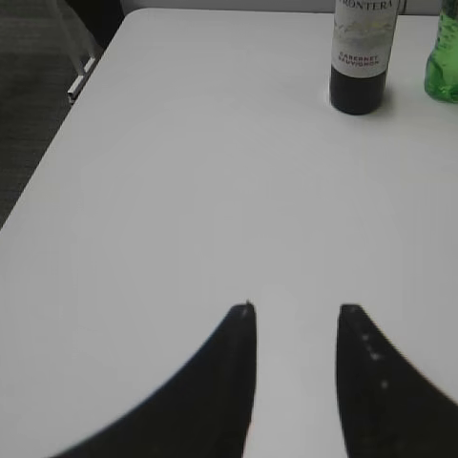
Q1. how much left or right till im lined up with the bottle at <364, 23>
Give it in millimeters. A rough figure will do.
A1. 72 mm to the right

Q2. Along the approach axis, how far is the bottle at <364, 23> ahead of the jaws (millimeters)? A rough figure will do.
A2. approx. 403 mm

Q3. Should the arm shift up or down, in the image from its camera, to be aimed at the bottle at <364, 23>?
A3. up

